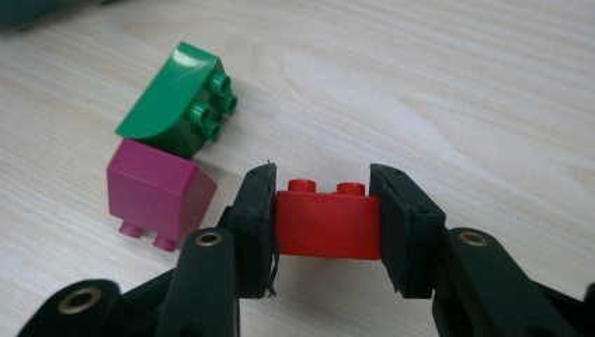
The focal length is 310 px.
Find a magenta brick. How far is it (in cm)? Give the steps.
Location: (162, 188)
Edge pixels: (108, 178), (203, 216)
Apparent size = √((203 - 108)² + (216 - 178)²) = 102 px
Physical size ≈ 3.9 cm
Depth = focal length · physical size / apparent size = 310 · 3.9 / 102 = 11.9 cm
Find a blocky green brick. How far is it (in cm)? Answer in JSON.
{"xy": [171, 121], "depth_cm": 11.9}
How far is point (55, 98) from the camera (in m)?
0.157
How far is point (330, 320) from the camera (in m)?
0.125
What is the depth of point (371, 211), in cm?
9.1
